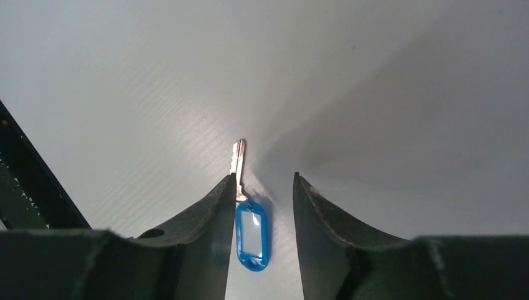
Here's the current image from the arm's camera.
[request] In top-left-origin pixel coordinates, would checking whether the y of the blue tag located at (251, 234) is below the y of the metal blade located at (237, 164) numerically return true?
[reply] No
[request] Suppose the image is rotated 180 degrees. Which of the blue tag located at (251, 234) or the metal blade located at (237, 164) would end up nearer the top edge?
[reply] The blue tag
